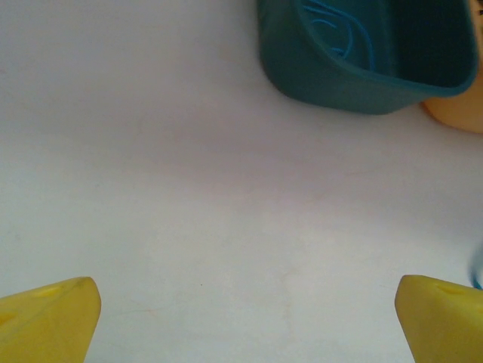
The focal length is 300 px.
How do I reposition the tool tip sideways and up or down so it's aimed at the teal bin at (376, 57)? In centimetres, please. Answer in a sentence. For the TCP to aim directly at the teal bin, the required in-plane correction is 12.0 centimeters to the right and 5.7 centimeters up.
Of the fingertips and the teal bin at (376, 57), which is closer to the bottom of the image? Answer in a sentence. The fingertips are nearer the bottom of the image than the teal bin at (376, 57).
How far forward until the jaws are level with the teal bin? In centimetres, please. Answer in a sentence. Moving straight along its axis, the tool tip reaches the level of the teal bin after 22.5 centimeters.
